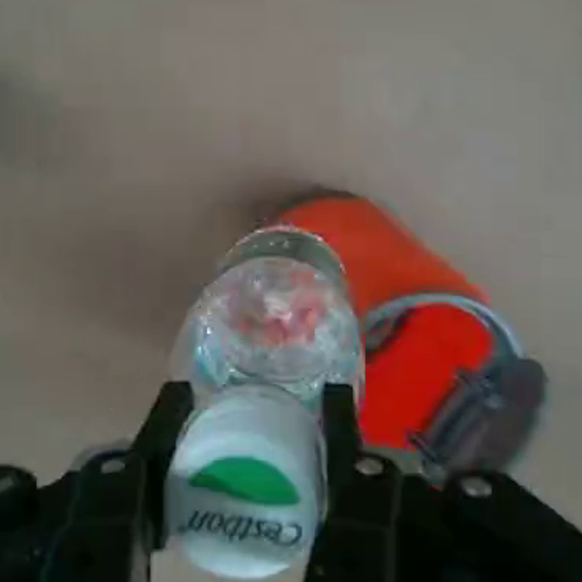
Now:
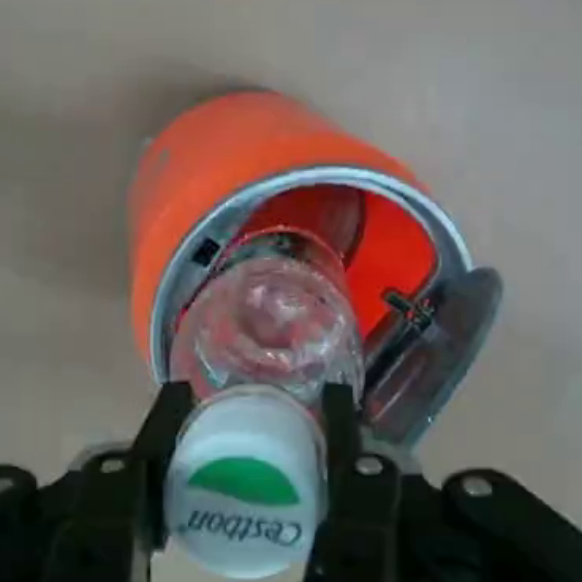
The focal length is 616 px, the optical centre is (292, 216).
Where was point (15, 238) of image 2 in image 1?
[141, 313]
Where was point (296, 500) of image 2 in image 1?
moved
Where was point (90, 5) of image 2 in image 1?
[208, 136]
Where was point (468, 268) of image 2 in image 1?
[518, 355]
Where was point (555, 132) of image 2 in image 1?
[564, 214]
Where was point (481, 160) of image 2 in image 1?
[505, 239]
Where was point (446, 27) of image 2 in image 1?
[479, 139]
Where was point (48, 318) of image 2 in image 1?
[163, 374]
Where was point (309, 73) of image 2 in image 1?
[372, 179]
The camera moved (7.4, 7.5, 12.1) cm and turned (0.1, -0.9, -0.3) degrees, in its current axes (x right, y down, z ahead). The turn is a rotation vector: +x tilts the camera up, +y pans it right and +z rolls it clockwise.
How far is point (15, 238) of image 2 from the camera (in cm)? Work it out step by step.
In image 1: (141, 313)
Lens distortion: small
Without the rotation = (141, 313) rotated by (-0.1, 0.9, 0.3) degrees = (151, 313)
Shift in x = 151 - 15 = 136 px
Pixels from centre = 151 - 292 = -141 px
Depth = (focal length * move right - pixels from centre * move ahead) / shift = (616 * 7.4 - (-141) * 12.1) / 136 = (4558.4 - (-1706.1)) / 136 = 6264.5 / 136 = 46.1 cm
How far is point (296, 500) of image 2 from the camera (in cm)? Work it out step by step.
In image 1: it moved, so can't triangulate
Depth ≈ 11.9 cm
